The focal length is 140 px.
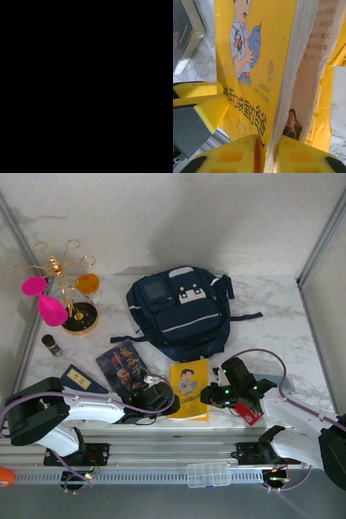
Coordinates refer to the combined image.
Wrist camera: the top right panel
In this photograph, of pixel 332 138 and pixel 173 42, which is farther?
pixel 173 42

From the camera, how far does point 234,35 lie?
0.129m

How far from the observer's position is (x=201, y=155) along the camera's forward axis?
6.6 cm

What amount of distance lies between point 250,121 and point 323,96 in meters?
0.058

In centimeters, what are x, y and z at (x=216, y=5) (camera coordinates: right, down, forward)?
(-4.6, -8.6, 15.3)

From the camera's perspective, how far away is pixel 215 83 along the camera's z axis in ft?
0.644

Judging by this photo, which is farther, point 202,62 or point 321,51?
point 202,62

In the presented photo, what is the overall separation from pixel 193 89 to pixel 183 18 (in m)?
0.102

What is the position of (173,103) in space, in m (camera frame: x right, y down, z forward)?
(-0.082, 0.016, 0.138)

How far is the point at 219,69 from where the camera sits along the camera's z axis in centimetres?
17.1

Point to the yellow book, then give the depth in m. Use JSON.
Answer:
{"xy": [255, 54], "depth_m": 0.096}

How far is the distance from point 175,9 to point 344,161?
0.911 ft

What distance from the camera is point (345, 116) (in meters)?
0.099

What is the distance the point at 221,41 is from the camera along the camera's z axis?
155 millimetres

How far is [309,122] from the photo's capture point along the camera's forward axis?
0.339ft

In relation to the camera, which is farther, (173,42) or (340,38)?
(173,42)

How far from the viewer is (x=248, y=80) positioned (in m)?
0.108

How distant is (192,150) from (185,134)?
0.020 metres
